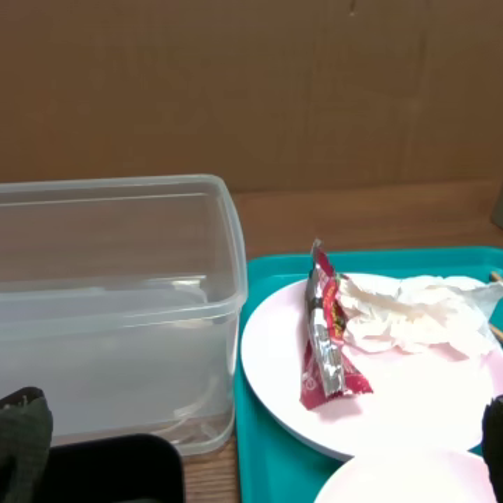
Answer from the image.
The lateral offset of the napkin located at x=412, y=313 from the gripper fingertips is 11cm to the right.
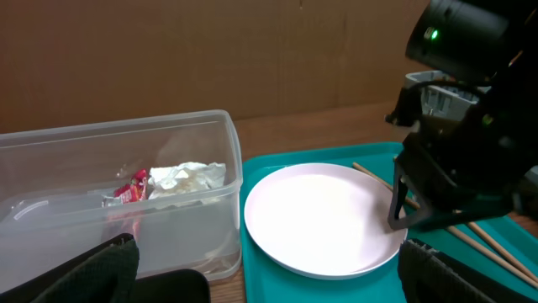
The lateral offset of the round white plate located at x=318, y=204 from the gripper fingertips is 6cm to the right.
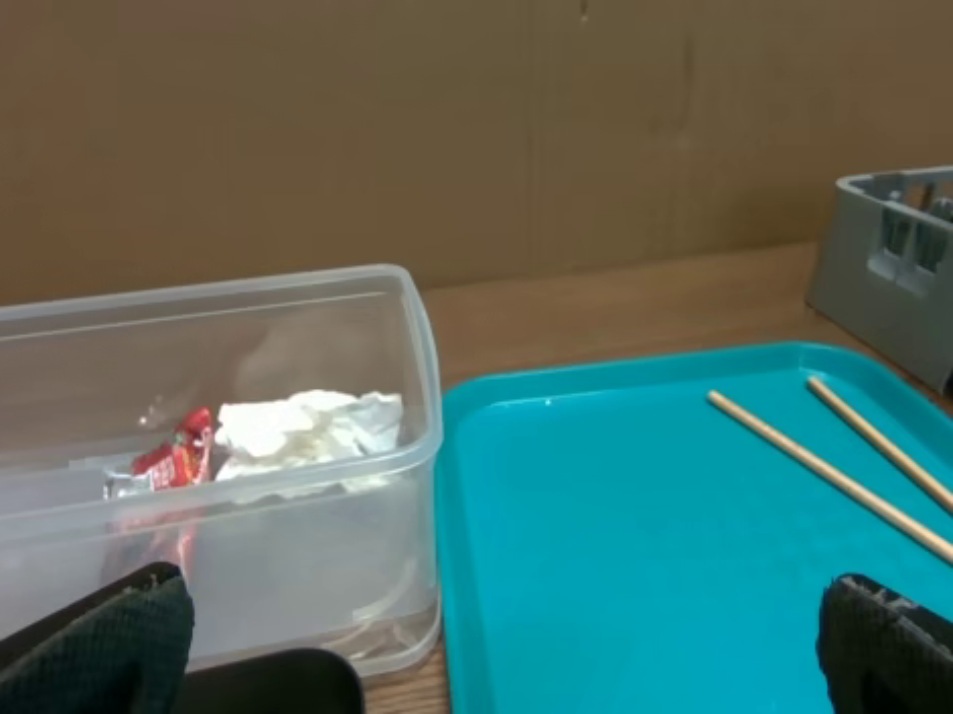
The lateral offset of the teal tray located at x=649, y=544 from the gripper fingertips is 7cm to the right.
